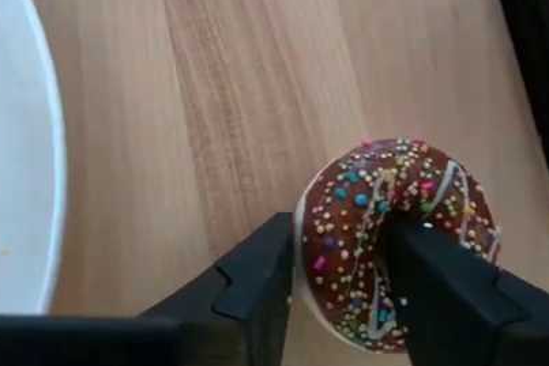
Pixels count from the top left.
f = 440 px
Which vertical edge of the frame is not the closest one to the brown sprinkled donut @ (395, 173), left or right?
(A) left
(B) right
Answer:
A
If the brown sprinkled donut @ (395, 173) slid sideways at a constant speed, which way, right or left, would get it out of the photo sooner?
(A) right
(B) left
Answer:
A
